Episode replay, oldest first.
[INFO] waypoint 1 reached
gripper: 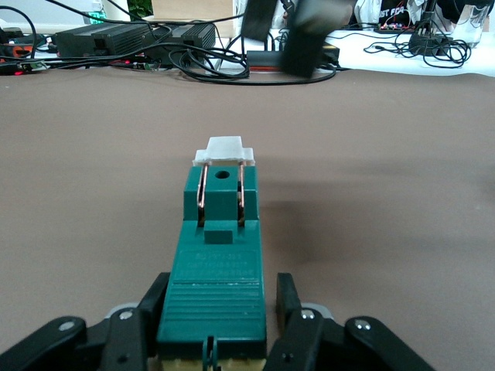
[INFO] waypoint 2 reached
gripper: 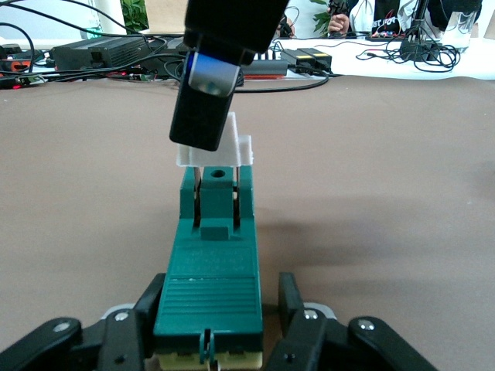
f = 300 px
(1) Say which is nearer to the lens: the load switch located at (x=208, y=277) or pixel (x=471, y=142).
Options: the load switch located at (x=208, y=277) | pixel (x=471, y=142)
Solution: the load switch located at (x=208, y=277)
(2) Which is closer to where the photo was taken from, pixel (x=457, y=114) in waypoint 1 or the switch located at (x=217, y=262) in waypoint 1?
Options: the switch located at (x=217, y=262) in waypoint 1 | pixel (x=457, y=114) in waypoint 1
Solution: the switch located at (x=217, y=262) in waypoint 1
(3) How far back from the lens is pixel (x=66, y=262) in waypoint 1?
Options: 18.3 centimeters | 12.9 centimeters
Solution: 18.3 centimeters
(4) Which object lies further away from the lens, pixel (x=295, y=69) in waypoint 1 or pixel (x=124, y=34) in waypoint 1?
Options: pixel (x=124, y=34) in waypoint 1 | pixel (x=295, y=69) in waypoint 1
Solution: pixel (x=124, y=34) in waypoint 1
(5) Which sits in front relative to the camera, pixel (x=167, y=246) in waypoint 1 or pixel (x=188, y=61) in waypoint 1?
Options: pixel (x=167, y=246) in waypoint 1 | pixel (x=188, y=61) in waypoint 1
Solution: pixel (x=167, y=246) in waypoint 1
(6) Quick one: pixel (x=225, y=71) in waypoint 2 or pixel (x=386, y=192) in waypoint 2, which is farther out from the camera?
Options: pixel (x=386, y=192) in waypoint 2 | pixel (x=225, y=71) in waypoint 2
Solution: pixel (x=386, y=192) in waypoint 2
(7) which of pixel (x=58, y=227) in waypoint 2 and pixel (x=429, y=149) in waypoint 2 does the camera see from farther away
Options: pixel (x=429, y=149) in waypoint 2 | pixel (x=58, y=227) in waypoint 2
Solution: pixel (x=429, y=149) in waypoint 2
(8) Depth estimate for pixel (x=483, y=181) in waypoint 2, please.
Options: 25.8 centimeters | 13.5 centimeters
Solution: 25.8 centimeters
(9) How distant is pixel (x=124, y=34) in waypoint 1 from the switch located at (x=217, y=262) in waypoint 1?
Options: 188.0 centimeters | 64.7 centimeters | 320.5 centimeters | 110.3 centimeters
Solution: 64.7 centimeters
